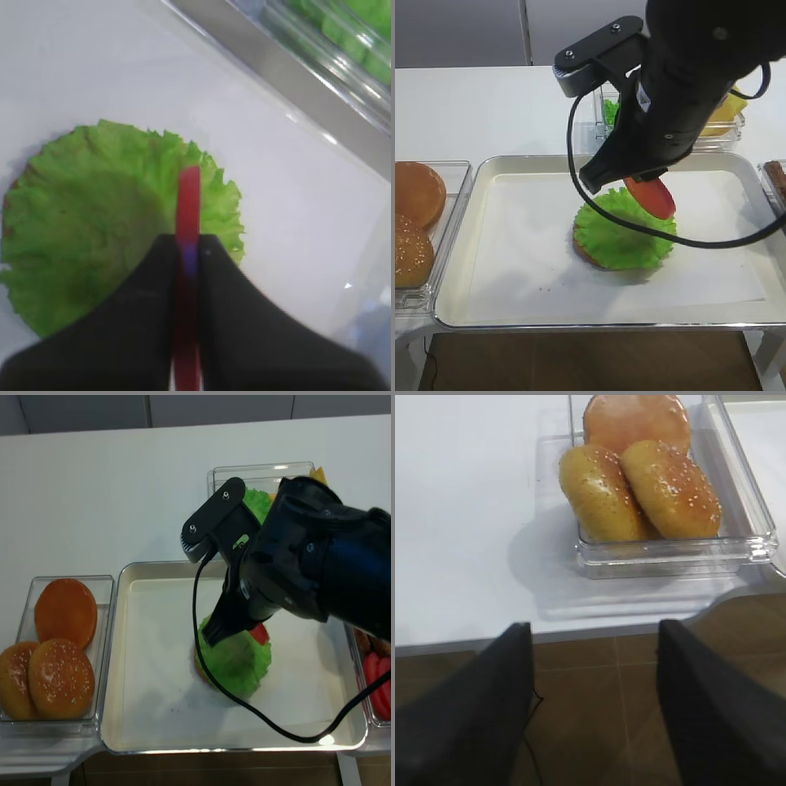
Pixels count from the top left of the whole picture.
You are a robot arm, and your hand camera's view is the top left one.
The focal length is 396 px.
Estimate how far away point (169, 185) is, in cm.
19.8
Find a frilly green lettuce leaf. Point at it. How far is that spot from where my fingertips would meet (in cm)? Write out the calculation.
Where the fingertips would meet: at (187, 264), depth ~ 12.2 cm
Frilly green lettuce leaf: at (105, 228), depth ~ 19.2 cm
Ahead = object depth - fingertip depth = 19.2 - 12.2 = 7.0 cm
Right of the fingertips ~ -4.0 cm
Down from the fingertips ~ -0.3 cm
Total distance = sqrt(ahead**2 + right**2 + down**2) = sqrt(7.0**2 + (-4.0)**2 + (-0.3)**2) = 8.1 cm
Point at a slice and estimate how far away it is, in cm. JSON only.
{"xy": [188, 211], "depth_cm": 12.0}
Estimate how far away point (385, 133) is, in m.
0.230
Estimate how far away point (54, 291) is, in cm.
18.3
